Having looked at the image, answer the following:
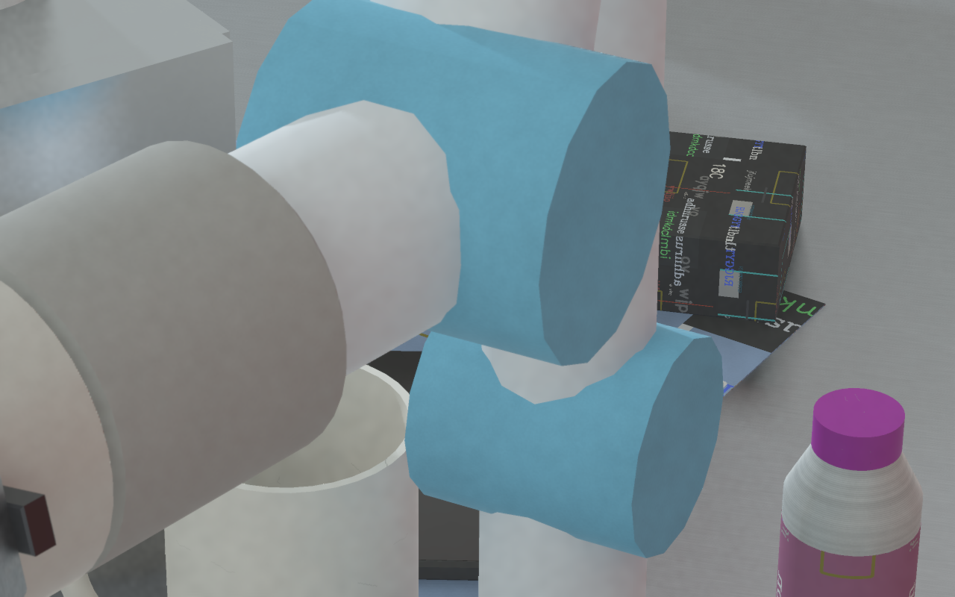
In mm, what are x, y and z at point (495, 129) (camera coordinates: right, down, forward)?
(4, -35, 701)

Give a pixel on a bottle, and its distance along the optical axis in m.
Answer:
(851, 504), 1.112 m

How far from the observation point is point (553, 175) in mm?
695

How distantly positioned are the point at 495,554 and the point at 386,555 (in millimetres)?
84

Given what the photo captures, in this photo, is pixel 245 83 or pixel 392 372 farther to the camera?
pixel 245 83

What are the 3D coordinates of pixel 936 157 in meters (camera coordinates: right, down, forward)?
(0.200, -0.061, 1.480)

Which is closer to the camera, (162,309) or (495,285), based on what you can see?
(162,309)

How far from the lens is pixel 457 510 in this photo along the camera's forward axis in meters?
1.229

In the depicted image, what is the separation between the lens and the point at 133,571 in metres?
1.173

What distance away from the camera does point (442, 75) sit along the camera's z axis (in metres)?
0.713

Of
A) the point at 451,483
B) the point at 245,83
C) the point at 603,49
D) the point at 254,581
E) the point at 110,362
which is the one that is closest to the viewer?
the point at 110,362

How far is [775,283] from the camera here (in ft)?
4.424

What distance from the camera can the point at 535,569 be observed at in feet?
3.304

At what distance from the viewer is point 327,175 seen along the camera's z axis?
687 mm

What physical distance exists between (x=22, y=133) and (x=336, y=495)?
150 millimetres

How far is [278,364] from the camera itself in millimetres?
655

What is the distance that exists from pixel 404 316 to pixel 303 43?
68 millimetres

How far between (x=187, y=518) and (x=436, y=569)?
0.145m
